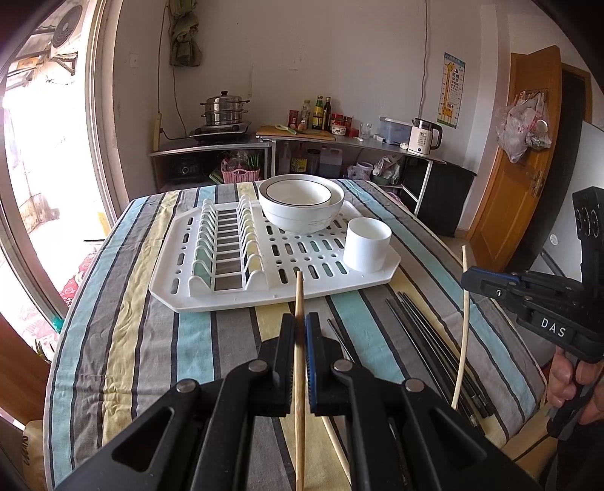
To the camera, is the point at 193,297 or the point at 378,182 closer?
the point at 193,297

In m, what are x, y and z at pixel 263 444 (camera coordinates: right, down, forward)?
(-0.032, 0.170, 0.162)

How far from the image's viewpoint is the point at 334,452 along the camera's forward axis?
0.158m

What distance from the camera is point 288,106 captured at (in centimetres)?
136.8

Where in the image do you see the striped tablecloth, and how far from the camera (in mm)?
(125, 340), 224 mm

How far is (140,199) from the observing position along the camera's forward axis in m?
0.530

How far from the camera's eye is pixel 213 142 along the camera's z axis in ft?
3.627

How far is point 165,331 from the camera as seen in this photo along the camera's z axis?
0.809ft

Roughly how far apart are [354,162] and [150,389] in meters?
1.811

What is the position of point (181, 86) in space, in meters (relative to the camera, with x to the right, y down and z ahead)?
(-0.828, -1.230, 1.150)

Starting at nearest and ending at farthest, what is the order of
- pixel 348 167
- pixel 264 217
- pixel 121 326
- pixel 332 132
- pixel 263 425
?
pixel 263 425, pixel 121 326, pixel 264 217, pixel 332 132, pixel 348 167

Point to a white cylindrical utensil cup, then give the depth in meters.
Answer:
[368, 246], 0.314 meters

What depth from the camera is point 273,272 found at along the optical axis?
1.101 feet

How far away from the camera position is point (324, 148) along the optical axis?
57.56 inches

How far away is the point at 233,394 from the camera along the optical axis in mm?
63

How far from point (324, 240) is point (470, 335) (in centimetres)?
29.8

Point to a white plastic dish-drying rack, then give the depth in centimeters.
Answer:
(272, 286), 31.2 centimeters

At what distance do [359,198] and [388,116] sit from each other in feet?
4.384

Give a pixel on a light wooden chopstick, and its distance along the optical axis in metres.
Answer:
(299, 377), 0.109 metres

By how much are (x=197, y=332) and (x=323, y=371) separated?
225 mm

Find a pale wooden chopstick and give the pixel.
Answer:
[464, 340]

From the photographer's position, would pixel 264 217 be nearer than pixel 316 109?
Yes
